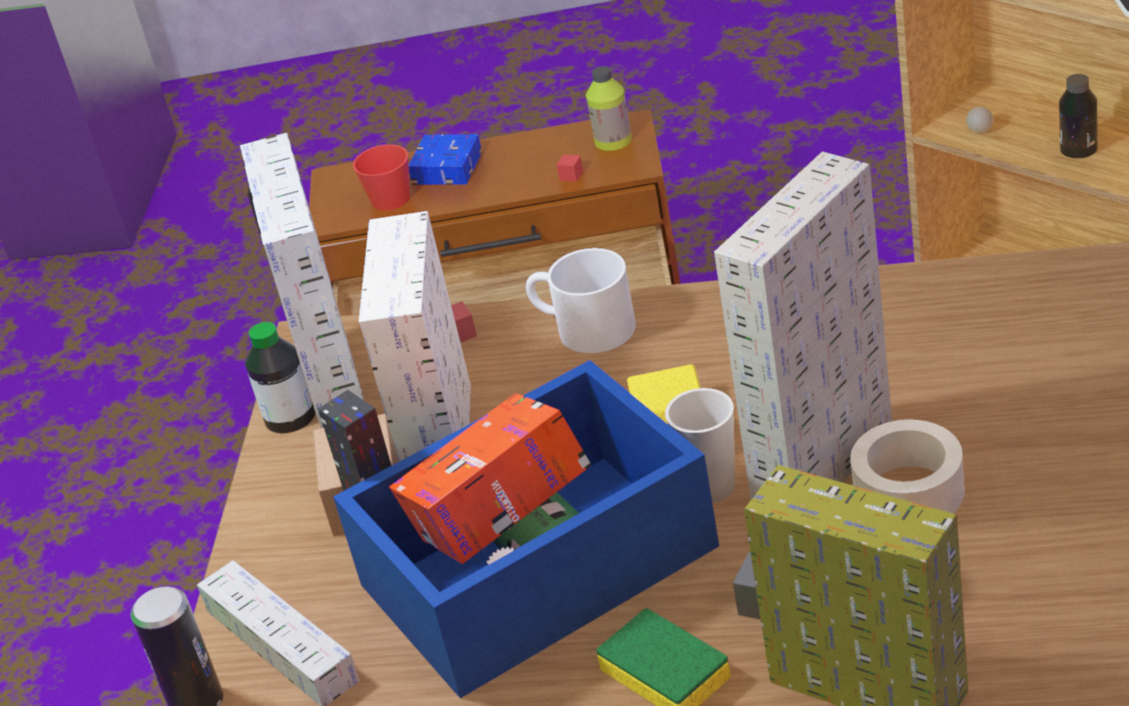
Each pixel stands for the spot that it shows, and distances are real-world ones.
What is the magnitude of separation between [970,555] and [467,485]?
48.2 centimetres

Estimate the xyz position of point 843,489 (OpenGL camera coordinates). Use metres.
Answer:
(0.235, -0.115, -1.717)

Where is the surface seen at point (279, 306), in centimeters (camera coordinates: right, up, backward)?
(-53.8, 8.7, -384.3)

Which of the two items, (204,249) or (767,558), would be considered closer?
(767,558)

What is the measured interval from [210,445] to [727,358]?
1.544 m

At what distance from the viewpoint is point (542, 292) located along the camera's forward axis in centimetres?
329.7

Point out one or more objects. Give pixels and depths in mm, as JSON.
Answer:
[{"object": "box", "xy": [490, 476], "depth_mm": 1894}, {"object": "bottle", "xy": [278, 380], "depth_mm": 2210}]

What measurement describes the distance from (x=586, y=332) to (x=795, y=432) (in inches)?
15.44

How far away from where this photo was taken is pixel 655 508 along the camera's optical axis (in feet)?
6.311

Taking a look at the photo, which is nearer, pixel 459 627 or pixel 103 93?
pixel 459 627

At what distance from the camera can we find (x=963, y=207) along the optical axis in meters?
3.134

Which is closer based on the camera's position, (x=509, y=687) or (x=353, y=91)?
(x=509, y=687)

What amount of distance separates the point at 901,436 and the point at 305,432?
66.1 cm

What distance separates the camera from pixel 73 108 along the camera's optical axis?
389.5cm

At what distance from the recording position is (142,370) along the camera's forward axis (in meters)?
3.754

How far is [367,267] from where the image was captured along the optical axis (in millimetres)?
2061

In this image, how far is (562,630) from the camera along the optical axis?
1.930m

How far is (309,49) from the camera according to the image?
4606mm
